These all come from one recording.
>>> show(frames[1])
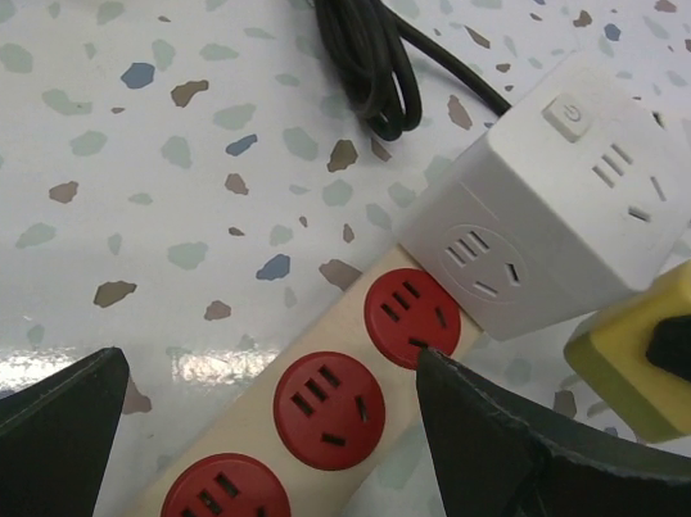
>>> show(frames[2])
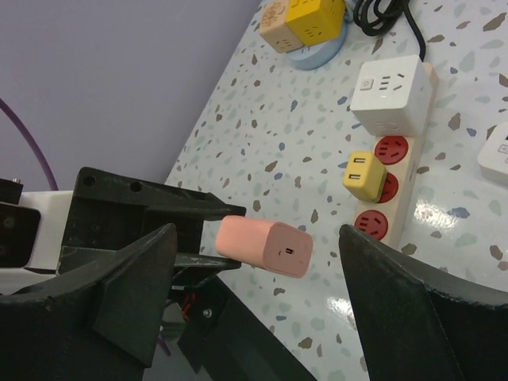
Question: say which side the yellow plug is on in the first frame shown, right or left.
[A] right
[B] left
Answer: [A] right

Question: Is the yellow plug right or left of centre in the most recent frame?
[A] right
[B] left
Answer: [A] right

